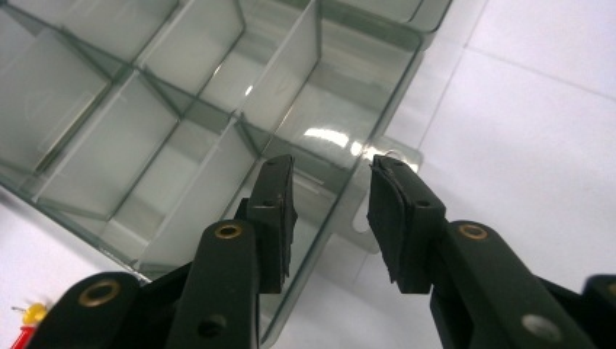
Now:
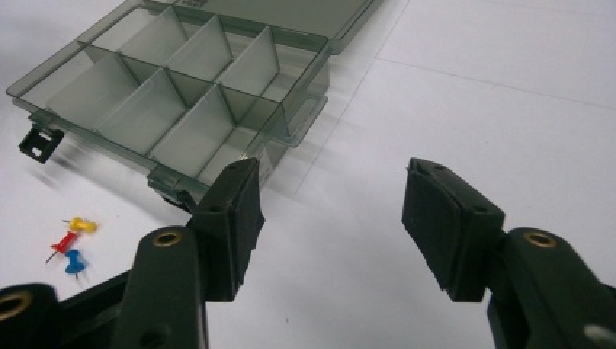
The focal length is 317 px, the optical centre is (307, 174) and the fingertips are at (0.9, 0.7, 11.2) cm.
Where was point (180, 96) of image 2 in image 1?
[172, 106]
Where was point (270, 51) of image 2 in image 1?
[313, 33]
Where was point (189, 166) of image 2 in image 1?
[206, 219]
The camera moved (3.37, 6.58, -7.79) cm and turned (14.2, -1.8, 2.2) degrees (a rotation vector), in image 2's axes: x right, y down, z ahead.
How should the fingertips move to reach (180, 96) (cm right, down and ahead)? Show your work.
Match in image 1: (172, 106)
Lens distortion: small
Without the rotation = (172, 106) rotated by (-14.2, 1.8, -2.2) degrees = (185, 191)
Disparity in y = 191 − 96 = 95 px
Pixels from centre = 191 − 174 = 17 px
Depth = (focal length × move down − pixels from centre × move ahead) ÷ disparity = (317 × 6.58 − 17 × (-7.79)) ÷ 95 = (2085.86 − (-132.43)) ÷ 95 = 2218.29 ÷ 95 = 23.4 cm
Right of the camera = (x − centre x) × depth ÷ focal length = (180 − 307) × 23.4 ÷ 317 = -9.4 cm
Down from the camera = (y − centre y) × depth ÷ focal length = (96 − 174) × 23.4 ÷ 317 = -5.8 cm
Offset = (right, down, depth) − fingertips = (-9.4, -5.8, 23.4) − (0.9, 0.7, 11.2) = (-10.3, -6.5, 12.2) cm
Between the fingers? no
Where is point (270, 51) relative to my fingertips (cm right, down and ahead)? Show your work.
Match in image 1: (313, 33)
Lens distortion: small
Without the rotation = (313, 33) rotated by (-14.2, 1.8, -2.2) degrees = (319, 119)
Disparity in y = 119 − 51 = 68 px
Pixels from centre = 119 − 174 = -55 px
Depth = (focal length × move down − pixels from centre × move ahead) ÷ disparity = (317 × 6.58 − (-55) × (-7.79)) ÷ 68 = (2085.86 − 428.45) ÷ 68 = 1657.41 ÷ 68 = 24.4 cm
Right of the camera = (x − centre x) × depth ÷ focal length = (270 − 307) × 24.4 ÷ 317 = -2.8 cm
Down from the camera = (y − centre y) × depth ÷ focal length = (51 − 174) × 24.4 ÷ 317 = -9.5 cm
Offset = (right, down, depth) − fingertips = (-2.8, -9.5, 24.4) − (0.9, 0.7, 11.2) = (-3.7, -10.2, 13.2) cm
Between the fingers? no
